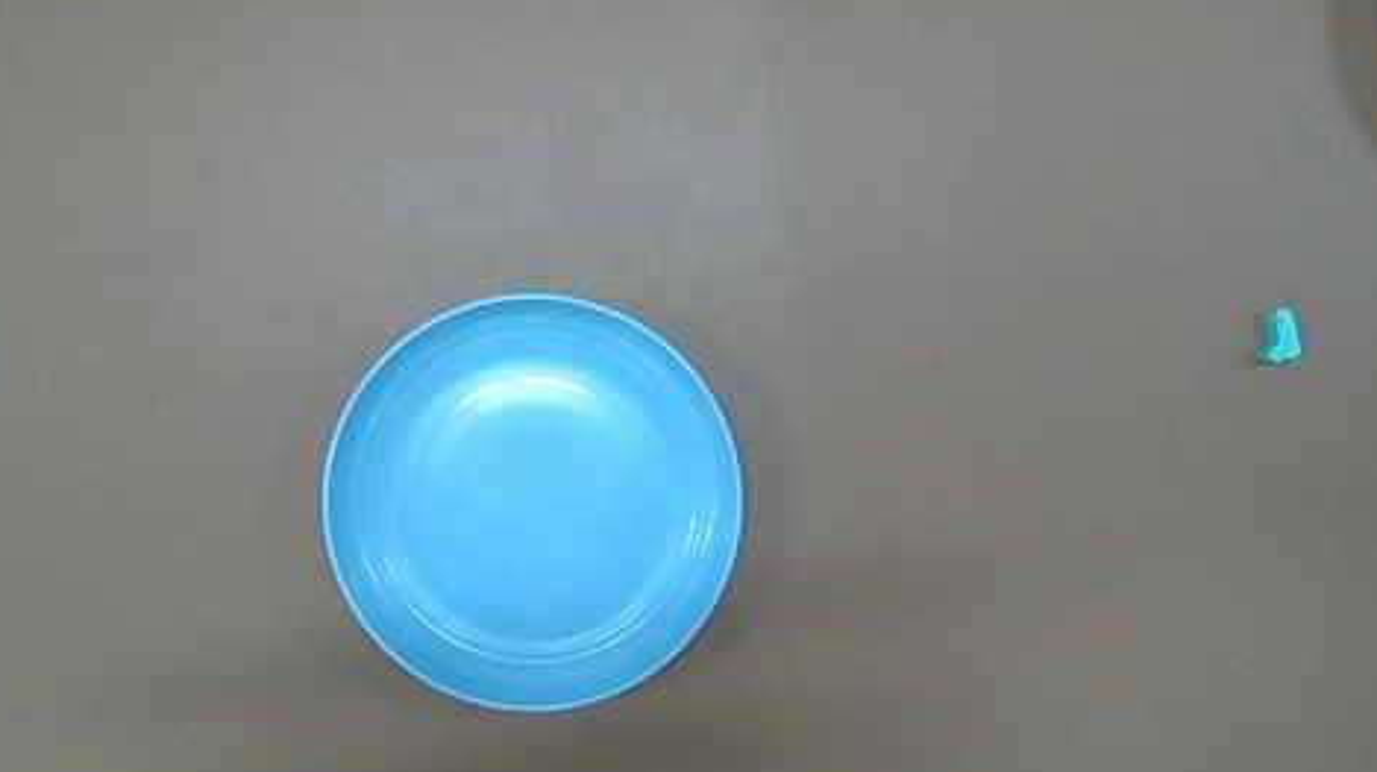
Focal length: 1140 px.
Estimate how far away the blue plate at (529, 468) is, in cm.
54.3
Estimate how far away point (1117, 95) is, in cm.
55.8
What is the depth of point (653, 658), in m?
0.543
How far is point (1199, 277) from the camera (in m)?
0.562
